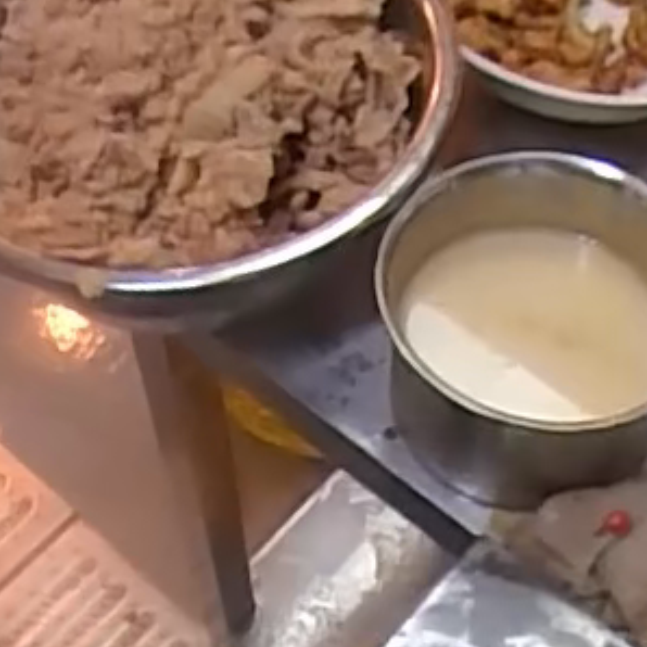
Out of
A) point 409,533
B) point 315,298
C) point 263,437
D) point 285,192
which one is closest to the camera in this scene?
point 285,192

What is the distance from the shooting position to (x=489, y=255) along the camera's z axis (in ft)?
1.964

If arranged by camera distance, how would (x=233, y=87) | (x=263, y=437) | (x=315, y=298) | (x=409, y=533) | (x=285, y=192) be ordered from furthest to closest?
(x=263, y=437) → (x=409, y=533) → (x=315, y=298) → (x=285, y=192) → (x=233, y=87)

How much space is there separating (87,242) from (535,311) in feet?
0.676

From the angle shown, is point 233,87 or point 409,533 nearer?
point 233,87

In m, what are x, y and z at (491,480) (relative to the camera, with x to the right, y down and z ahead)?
(0.075, 0.070, 0.573)

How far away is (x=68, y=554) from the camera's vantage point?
1.391 m

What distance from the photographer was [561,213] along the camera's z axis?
1.899 ft

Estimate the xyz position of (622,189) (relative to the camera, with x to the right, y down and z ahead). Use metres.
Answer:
(0.129, -0.059, 0.555)

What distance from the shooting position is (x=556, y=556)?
0.541 metres

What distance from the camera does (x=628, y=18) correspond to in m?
0.710

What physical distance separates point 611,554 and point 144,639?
0.892 meters

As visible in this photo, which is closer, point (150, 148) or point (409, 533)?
point (150, 148)

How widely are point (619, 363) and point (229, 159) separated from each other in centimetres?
18.9

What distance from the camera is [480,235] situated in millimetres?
599

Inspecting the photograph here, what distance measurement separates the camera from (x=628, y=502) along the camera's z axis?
538mm

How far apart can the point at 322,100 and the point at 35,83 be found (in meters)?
0.147

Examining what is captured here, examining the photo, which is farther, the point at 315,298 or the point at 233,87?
the point at 315,298

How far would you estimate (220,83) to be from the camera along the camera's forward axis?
54.1 centimetres

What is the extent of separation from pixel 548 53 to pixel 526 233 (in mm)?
140

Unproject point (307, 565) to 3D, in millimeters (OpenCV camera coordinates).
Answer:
(-17, 228, 1195)

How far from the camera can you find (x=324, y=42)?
23.72 inches

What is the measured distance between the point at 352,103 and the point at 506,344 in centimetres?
13.8
